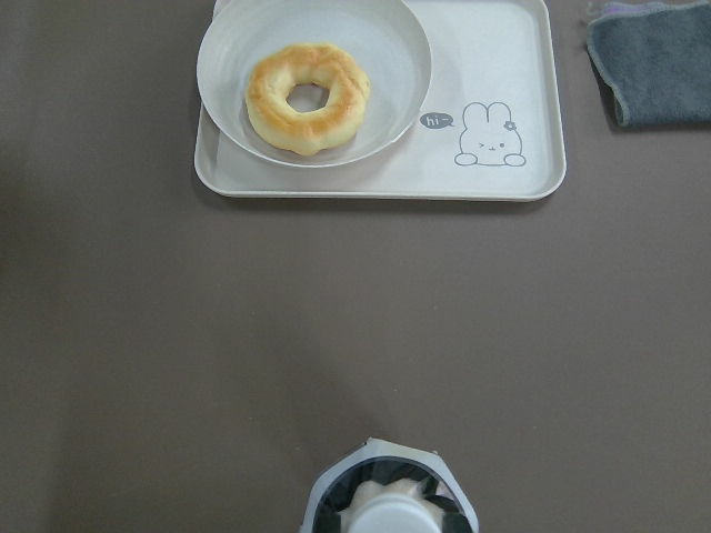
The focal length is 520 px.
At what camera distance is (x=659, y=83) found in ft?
1.48

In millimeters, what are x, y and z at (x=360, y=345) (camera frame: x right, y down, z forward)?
(3, 58, 393)

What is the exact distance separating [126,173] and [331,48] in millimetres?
204

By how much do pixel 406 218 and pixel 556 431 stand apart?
19.7cm

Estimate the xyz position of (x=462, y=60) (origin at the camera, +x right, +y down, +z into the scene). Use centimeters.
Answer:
(9.7, -19.0, 46.9)

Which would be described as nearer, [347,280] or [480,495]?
[480,495]

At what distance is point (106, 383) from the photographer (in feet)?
1.27

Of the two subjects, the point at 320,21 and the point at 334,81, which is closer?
the point at 334,81

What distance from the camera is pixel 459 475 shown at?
0.36m

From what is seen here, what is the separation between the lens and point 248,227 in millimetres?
423

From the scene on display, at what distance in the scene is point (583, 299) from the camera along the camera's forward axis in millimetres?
403

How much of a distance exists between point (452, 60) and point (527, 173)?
128 mm

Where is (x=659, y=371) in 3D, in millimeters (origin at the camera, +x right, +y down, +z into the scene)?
(227, 76, 386)

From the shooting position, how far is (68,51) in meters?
0.48

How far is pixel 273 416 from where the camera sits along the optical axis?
0.38 metres

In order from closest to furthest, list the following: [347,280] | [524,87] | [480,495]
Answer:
[480,495] → [347,280] → [524,87]

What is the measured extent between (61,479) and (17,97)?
0.33 m

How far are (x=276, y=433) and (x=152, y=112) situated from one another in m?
0.30

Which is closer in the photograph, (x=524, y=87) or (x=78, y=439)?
(x=78, y=439)

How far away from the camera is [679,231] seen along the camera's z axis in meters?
0.42

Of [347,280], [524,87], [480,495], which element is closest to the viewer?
[480,495]

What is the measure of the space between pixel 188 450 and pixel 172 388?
4.7 cm

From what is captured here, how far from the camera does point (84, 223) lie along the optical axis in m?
0.42
